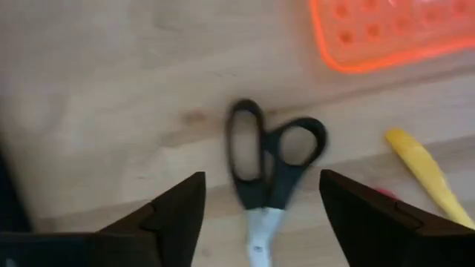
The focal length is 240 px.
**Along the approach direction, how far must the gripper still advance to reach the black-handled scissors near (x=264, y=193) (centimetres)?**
6.1 centimetres

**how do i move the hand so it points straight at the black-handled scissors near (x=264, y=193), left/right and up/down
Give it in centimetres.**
0.9 centimetres right, 4.9 centimetres down

